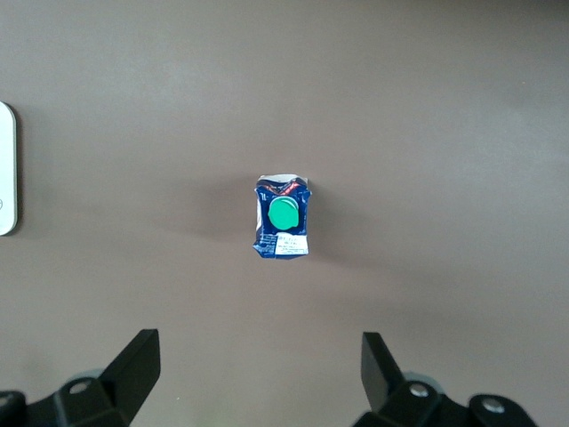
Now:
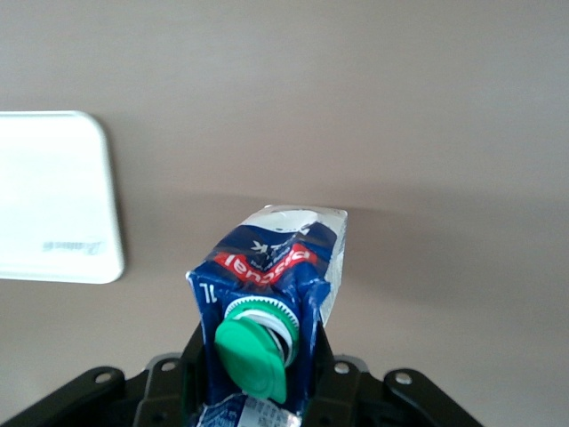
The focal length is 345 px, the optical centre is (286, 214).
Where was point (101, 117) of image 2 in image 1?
[15, 108]
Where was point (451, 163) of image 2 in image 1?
[259, 170]
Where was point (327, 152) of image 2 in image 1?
[177, 154]
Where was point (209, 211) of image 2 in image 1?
[90, 187]
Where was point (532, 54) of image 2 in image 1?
[306, 107]
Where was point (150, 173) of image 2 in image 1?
[48, 154]
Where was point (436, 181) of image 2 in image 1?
[250, 181]
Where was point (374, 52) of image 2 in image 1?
[211, 92]
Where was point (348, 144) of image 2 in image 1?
[191, 150]
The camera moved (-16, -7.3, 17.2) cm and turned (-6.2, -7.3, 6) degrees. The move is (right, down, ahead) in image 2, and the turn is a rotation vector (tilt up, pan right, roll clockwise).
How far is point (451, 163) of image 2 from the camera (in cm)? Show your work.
In image 1: (259, 170)
Lens distortion: small
Corrected for the turn = (259, 170) rotated by (6.2, 7.3, -6) degrees = (296, 132)
Shift in x = 296 - 451 = -155 px
Pixels from centre = 296 - 286 = 10 px
Depth = (focal length * move right - pixels from centre * move ahead) / shift = (345 * (-16) - 10 * 17.2) / (-155) = (-5520 - 172) / (-155) = -5692 / (-155) = 36.7 cm
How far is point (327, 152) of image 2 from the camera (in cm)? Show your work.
In image 1: (177, 154)
Lens distortion: small
Corrected for the turn = (177, 154) rotated by (6.2, 7.3, -6) degrees = (214, 127)
Shift in x = 214 - 327 = -113 px
Pixels from centre = 214 - 286 = -72 px
Depth = (focal length * move right - pixels from centre * move ahead) / shift = (345 * (-16) - (-72) * 17.2) / (-113) = (-5520 - (-1238.4)) / (-113) = -4281.6 / (-113) = 37.9 cm
